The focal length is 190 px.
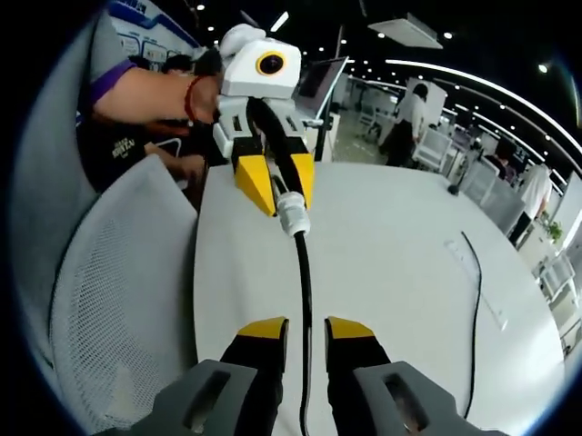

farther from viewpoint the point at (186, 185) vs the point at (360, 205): point at (186, 185)
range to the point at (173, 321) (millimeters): 209
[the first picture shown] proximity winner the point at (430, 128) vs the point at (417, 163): point at (430, 128)
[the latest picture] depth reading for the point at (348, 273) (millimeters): 315
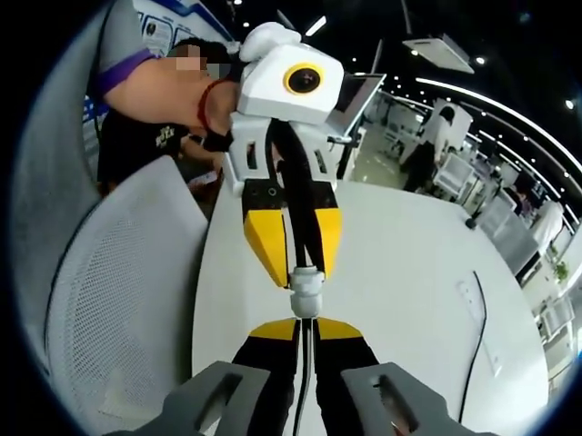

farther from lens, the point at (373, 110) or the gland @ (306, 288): point at (373, 110)
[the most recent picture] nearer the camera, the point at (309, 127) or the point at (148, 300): point at (309, 127)
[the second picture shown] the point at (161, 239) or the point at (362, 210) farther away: point at (362, 210)
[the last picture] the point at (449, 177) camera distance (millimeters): 2022
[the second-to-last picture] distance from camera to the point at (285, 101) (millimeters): 181
